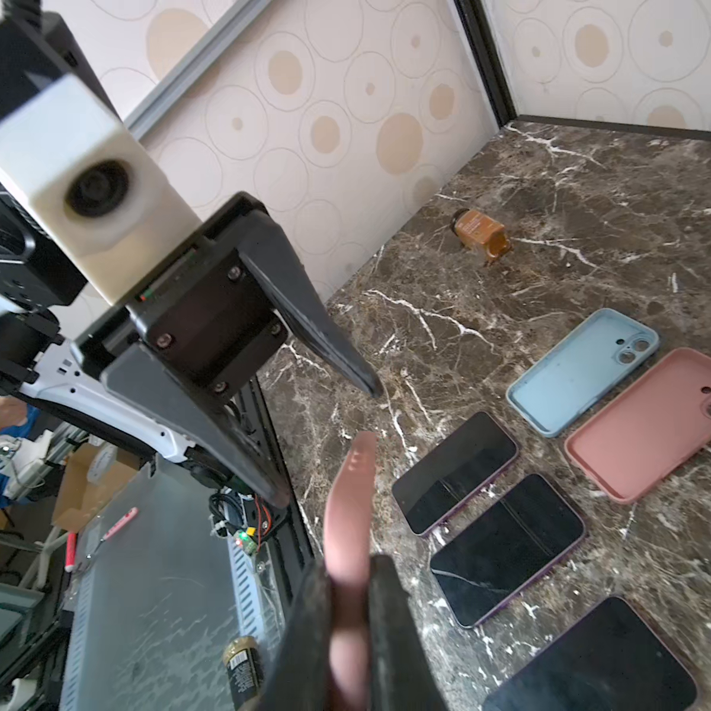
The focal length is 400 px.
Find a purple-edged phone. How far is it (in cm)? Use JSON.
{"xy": [531, 527], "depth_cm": 37.8}
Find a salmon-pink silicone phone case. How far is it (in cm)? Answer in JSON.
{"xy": [689, 396], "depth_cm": 36.6}
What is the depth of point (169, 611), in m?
0.598
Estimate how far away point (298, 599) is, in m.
0.077
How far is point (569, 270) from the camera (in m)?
0.520
